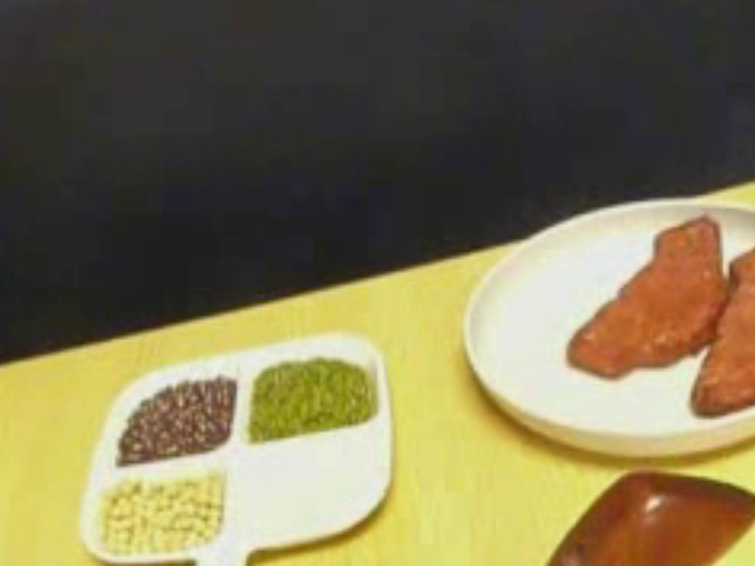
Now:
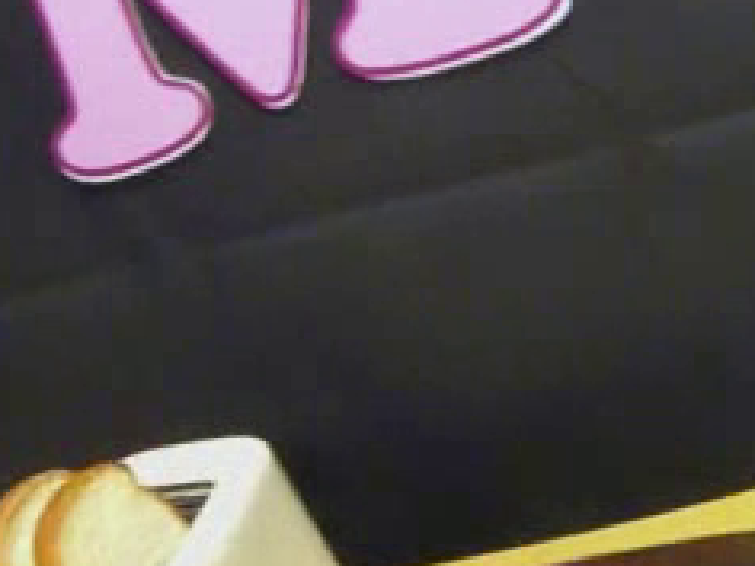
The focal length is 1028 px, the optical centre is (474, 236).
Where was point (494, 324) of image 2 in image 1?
[100, 117]
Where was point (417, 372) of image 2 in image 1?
[26, 167]
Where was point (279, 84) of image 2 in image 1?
out of view
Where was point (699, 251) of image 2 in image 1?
[307, 48]
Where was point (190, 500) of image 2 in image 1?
out of view
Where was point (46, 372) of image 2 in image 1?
out of view
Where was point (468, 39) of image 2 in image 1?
out of view
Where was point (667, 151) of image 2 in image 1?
out of view
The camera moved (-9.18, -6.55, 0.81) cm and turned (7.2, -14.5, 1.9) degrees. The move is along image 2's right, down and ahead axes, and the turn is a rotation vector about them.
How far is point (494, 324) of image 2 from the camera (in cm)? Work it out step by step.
In image 1: (100, 117)
Lens distortion: too large to triangulate
Estimated depth ≈ 68.3 cm
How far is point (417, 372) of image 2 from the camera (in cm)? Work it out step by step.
In image 1: (26, 167)
Lens distortion: too large to triangulate
Estimated depth ≈ 69.2 cm
